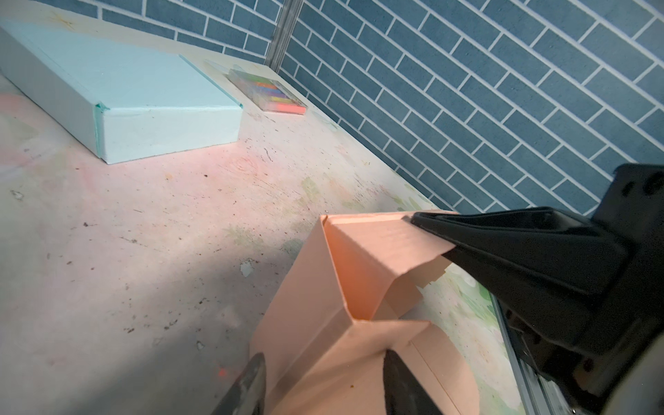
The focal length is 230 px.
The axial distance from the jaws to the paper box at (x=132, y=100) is 15 centimetres.
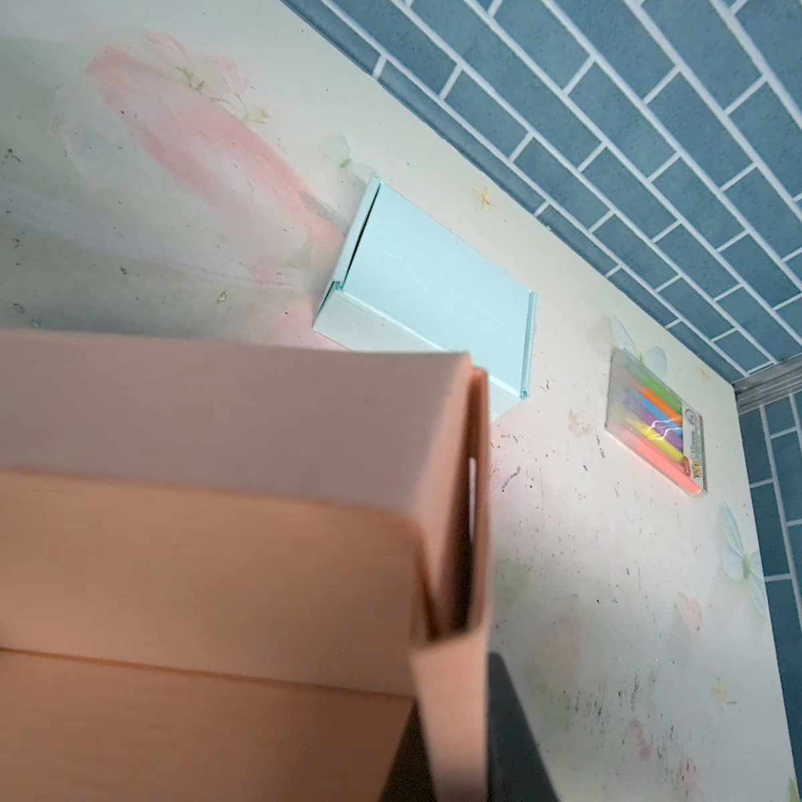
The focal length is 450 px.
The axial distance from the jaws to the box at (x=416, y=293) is 25 centimetres.
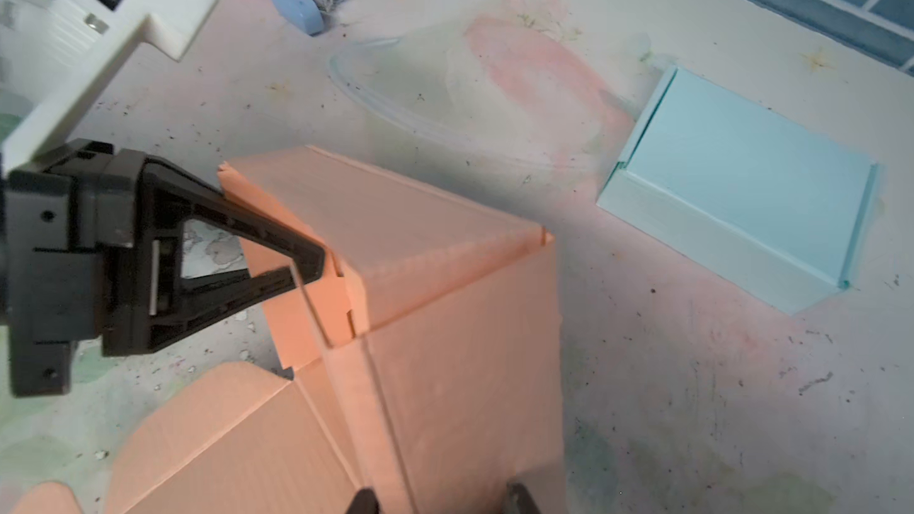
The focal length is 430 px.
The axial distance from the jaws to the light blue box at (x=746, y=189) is 21 centimetres.
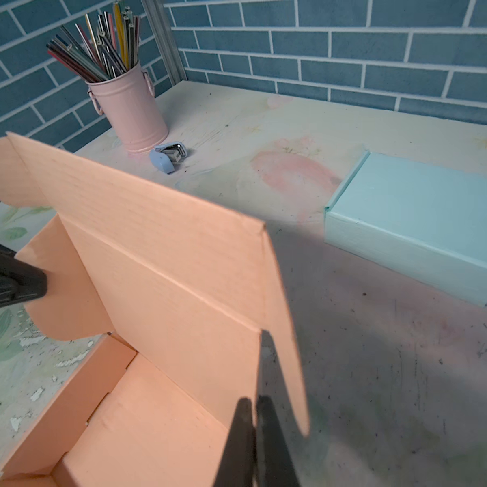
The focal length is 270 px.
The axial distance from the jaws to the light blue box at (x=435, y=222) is 17 centimetres.
